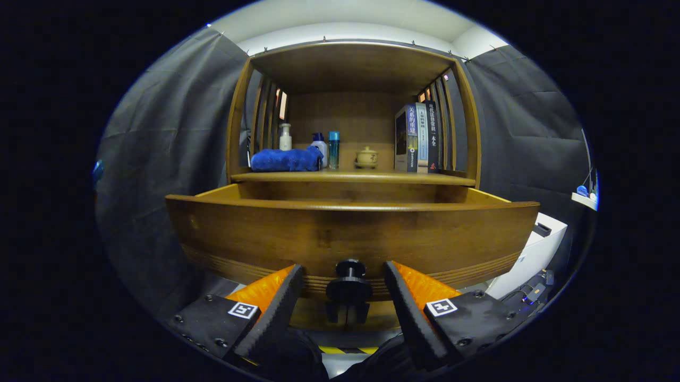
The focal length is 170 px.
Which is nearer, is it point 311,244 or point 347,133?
point 311,244

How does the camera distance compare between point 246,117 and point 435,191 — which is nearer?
point 435,191

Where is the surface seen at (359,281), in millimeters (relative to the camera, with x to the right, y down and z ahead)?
(12, 78, 125)

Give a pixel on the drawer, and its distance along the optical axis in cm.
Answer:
[350,233], 14.8 cm

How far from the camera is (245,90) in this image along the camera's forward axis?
0.962 ft

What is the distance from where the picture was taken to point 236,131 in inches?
12.16

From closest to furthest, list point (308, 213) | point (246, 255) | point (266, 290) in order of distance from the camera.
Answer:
1. point (266, 290)
2. point (308, 213)
3. point (246, 255)

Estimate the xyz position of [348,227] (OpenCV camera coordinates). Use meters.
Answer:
(0.003, 0.029, 0.146)

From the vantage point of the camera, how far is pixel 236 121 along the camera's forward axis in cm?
30.1

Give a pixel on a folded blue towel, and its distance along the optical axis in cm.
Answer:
(287, 159), 37.8 cm

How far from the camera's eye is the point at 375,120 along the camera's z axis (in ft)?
2.024

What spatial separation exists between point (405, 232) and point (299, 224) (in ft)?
0.308

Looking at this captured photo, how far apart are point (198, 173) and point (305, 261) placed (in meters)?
0.936

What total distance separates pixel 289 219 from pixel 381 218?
0.079 metres

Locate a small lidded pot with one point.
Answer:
[367,157]

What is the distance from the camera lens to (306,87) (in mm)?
536

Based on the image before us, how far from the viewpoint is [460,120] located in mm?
887

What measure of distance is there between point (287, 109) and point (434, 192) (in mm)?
648

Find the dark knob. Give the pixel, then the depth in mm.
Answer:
(349, 288), 128 mm

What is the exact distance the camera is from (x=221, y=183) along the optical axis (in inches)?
34.92

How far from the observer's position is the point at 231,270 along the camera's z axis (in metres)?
0.176

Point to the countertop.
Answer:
(354, 178)
